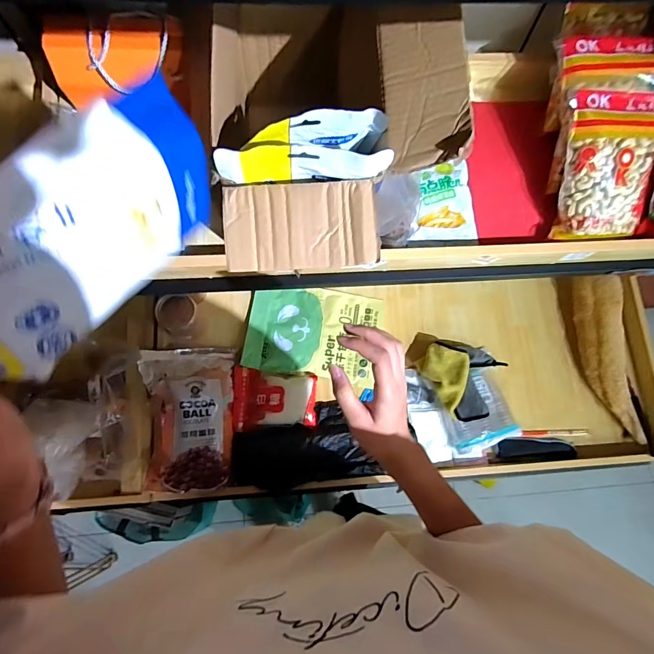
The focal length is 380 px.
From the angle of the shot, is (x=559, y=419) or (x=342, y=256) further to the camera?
(x=559, y=419)

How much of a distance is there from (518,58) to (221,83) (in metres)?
0.51

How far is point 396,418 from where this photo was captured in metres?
0.37

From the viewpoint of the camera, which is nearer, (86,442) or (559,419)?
(86,442)

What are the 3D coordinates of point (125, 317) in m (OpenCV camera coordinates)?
(-0.473, -0.022, 0.886)

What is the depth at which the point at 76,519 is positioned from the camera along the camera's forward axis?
132.6 centimetres

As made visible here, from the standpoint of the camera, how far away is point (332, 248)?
36.9cm

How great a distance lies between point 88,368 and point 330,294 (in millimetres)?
584

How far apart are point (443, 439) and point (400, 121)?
2.372 feet

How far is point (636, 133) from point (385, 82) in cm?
41.3

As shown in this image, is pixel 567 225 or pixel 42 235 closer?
pixel 42 235

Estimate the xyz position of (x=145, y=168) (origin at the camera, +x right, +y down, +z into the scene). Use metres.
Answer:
(-0.105, -0.091, 0.221)

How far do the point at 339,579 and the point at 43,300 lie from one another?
0.31 meters

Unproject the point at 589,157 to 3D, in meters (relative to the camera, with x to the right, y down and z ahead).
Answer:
(0.369, -0.238, 0.549)

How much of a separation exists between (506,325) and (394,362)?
29.16 inches

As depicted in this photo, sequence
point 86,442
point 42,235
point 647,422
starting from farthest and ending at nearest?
point 647,422, point 86,442, point 42,235

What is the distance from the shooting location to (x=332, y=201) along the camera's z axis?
1.196ft

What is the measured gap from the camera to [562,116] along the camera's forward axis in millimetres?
605

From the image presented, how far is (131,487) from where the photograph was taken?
0.79m

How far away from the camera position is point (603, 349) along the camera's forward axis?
910mm

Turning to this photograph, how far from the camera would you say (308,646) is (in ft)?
0.82

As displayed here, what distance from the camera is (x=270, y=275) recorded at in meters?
0.58

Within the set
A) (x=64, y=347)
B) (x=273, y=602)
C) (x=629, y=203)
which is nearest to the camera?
(x=64, y=347)
